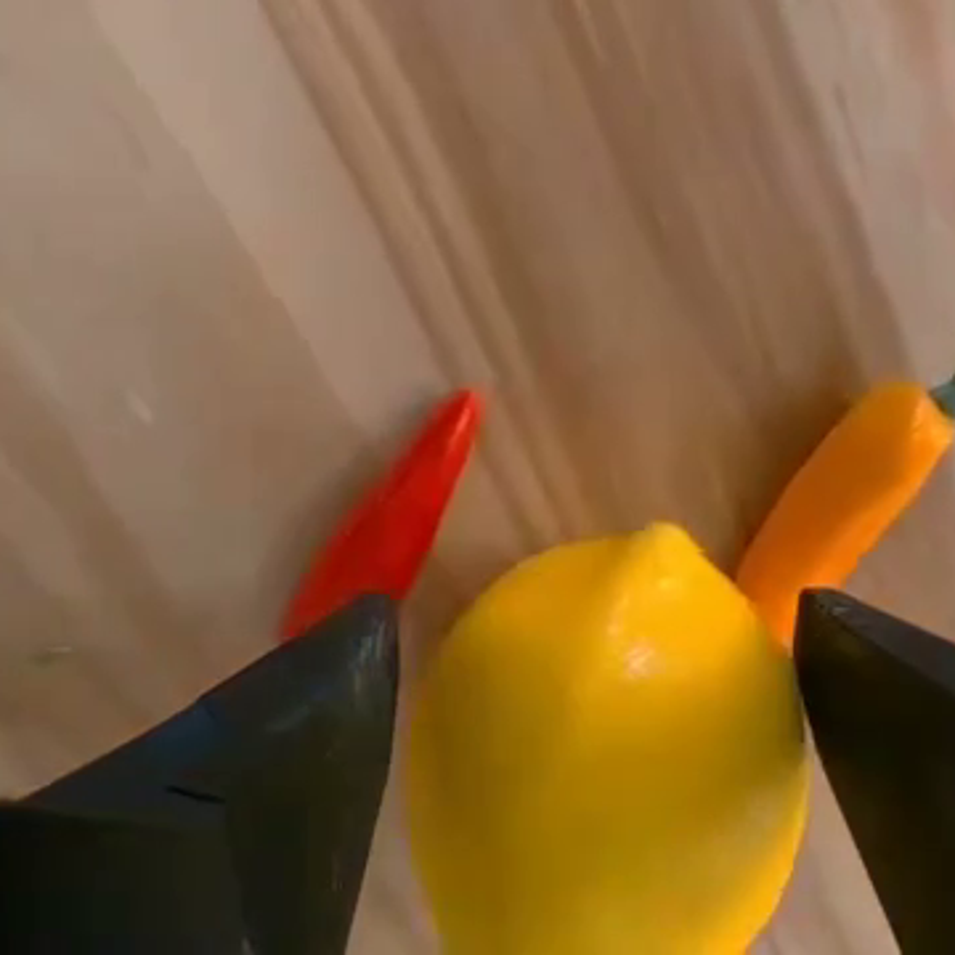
- the orange pepper at [852, 492] alignment move from the tool axis: 3 centimetres right, 1 centimetre up
- the red pepper at [385, 518] alignment move from the tool axis: 3 centimetres left, 1 centimetre up
- the lemon separation from fingertips: 2 centimetres
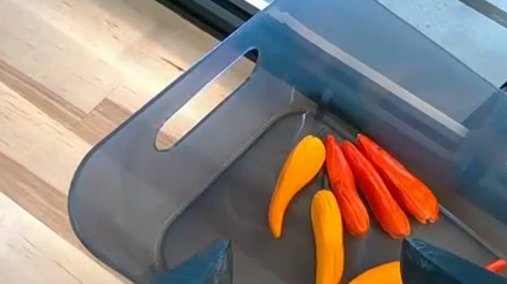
- the smoky translucent bin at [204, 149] separation from fingertips: 13 centimetres
